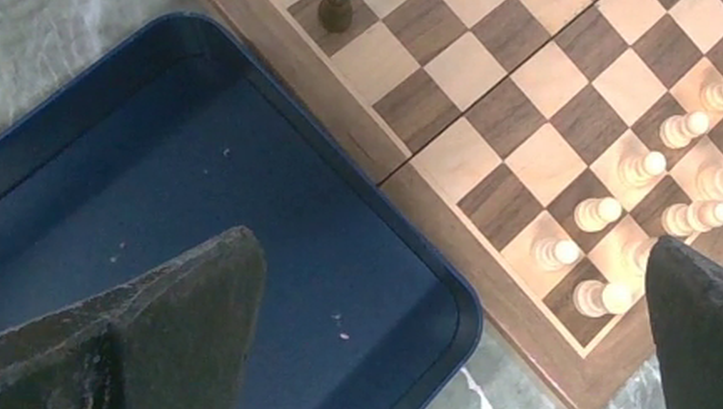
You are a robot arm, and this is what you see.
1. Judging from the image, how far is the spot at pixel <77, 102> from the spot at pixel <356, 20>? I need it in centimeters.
about 12.2 centimeters
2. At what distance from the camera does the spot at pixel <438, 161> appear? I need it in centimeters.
about 33.0 centimeters
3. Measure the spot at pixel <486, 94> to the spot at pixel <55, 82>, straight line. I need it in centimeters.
about 19.6 centimeters
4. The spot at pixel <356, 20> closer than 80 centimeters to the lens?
yep
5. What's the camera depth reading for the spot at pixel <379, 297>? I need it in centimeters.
about 34.2 centimeters
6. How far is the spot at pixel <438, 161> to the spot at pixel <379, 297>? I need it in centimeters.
about 6.9 centimeters
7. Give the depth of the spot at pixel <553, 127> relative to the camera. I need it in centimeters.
about 33.7 centimeters
